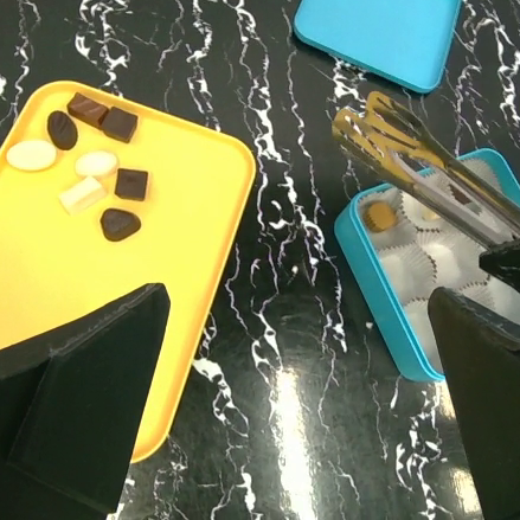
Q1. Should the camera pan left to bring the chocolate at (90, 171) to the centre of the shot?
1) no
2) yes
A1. 2) yes

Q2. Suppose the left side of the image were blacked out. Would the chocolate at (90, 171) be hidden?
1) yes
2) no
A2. 1) yes

